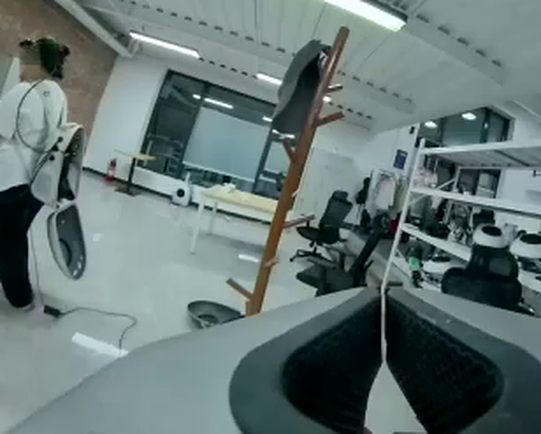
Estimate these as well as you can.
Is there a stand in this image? Yep
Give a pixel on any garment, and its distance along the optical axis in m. (301, 85), 0.68 m
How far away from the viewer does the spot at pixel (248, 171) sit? 5.32 m from the camera.
